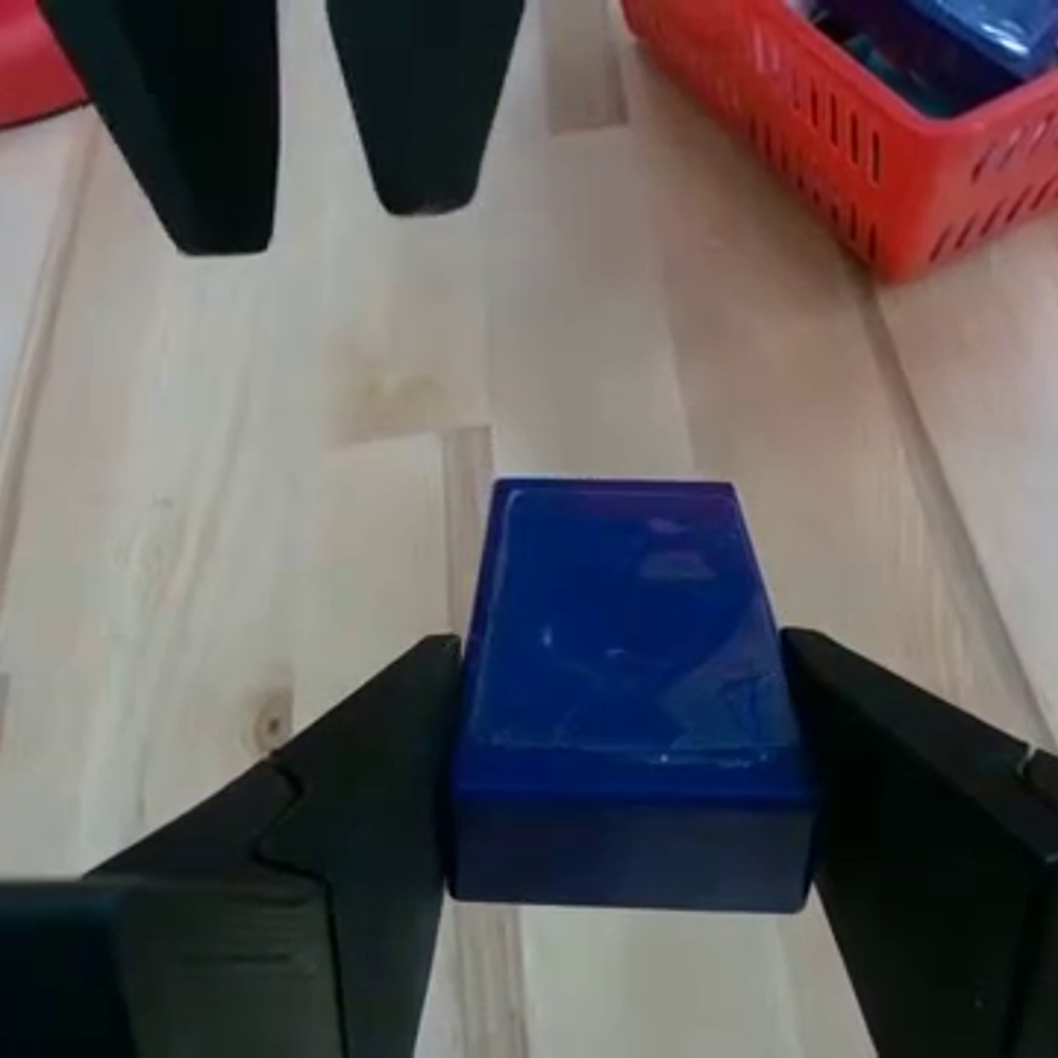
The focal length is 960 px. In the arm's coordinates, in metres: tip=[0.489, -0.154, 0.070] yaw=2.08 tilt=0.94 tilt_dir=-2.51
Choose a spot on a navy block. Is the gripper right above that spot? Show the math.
Navy block: pixel (636, 683)
Going straight down, the gripper lands at: (639, 684)
Error right in the image ≈ 0.001 m
Error up in the image ≈ -0.006 m
Image right, in the arm's axes = (cos(yaw), sin(yaw)) = (cos(2.08), sin(2.08)) = (-0.487, 0.873)
Image up, in the arm's axes = (-sin(yaw), cos(yaw)) = (-0.873, -0.487)
Move = error right × image right + error up × image up = 0.001 × (-0.487, 0.873) + (-0.006) × (-0.873, -0.487) = (0.005, 0.004) m
New position = tip + move = (0.489, -0.154) + (0.005, 0.004) = (0.494, -0.150) m
Length of the move = √(0.005² + 0.004²) = 0.006 m
Lined up (within 0.02 m)? 0.006 < 0.02, so yes
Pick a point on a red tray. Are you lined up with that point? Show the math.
Red tray: pixel (994, 163)
Going straight down, the gripper lands at: (639, 684)
Error right in the image ≈ 0.076 m
Error up in the image ≈ 0.121 m
Image right, in the arm's axes = (cos(yaw), sin(yaw)) = (cos(2.08), sin(2.08)) = (-0.487, 0.873)
Image up, in the arm's axes = (-sin(yaw), cos(yaw)) = (-0.873, -0.487)
Move = error right × image right + error up × image up = 0.076 × (-0.487, 0.873) + 0.121 × (-0.873, -0.487) = (-0.143, 0.007) m
New position = tip + move = (0.489, -0.154) + (-0.143, 0.007) = (0.346, -0.147) m
Length of the move = √((-0.143)² + 0.007²) = 0.143 m
Lined up (within 0.02 m)? 0.143 ≥ 0.02, so no
